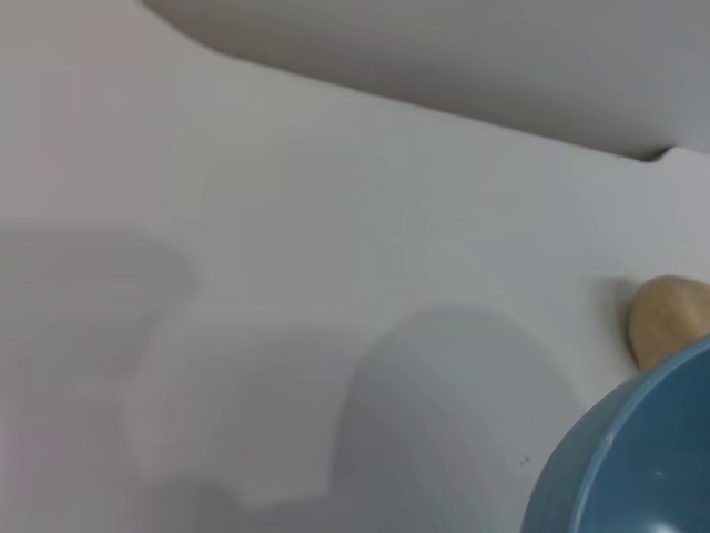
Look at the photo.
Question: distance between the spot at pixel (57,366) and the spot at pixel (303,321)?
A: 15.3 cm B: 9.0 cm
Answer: B

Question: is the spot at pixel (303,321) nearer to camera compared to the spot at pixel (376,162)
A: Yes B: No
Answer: A

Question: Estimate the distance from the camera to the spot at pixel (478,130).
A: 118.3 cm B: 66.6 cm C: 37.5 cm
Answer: C

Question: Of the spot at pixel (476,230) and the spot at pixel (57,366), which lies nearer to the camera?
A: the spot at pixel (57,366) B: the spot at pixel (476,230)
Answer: A

